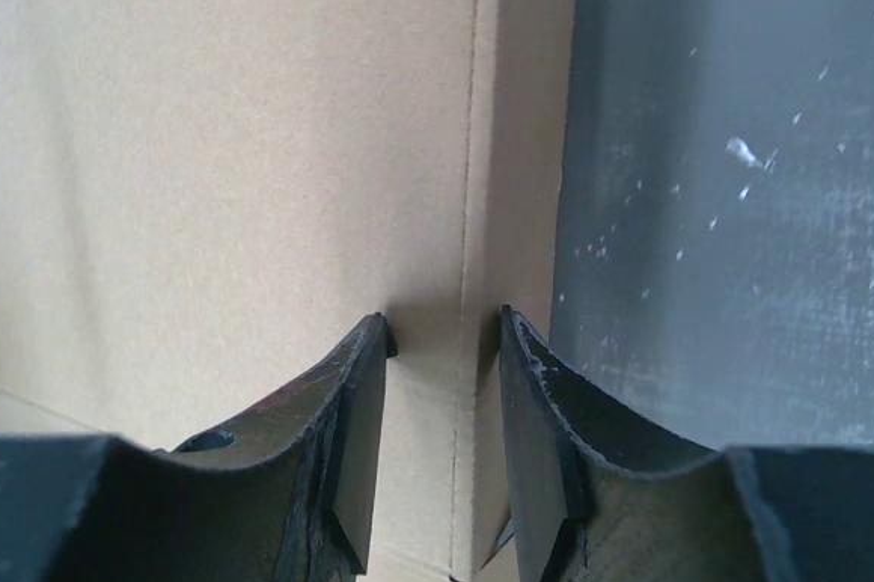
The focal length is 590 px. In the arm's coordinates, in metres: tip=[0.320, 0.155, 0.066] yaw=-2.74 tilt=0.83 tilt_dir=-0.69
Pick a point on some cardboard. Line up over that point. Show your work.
Cardboard: pixel (273, 95)
Going straight down, the gripper lands at: (444, 323)
Gap right in the image ≈ -0.046 m
Gap up in the image ≈ 0.056 m
Image right, in the arm's axes = (cos(yaw), sin(yaw)) = (cos(-2.74), sin(-2.74)) = (-0.920, -0.391)
Image up, in the arm's axes = (-sin(yaw), cos(yaw)) = (0.391, -0.920)
Move = gap right × image right + gap up × image up = -0.046 × (-0.920, -0.391) + 0.056 × (0.391, -0.920) = (0.064, -0.034) m
Goal = tip + move = (0.320, 0.155) + (0.064, -0.034) = (0.384, 0.121) m
Length of the move = √(0.064² + (-0.034)²) = 0.072 m
Lined up to begin with (within 0.02 m)? 0.072 ≥ 0.02, so no
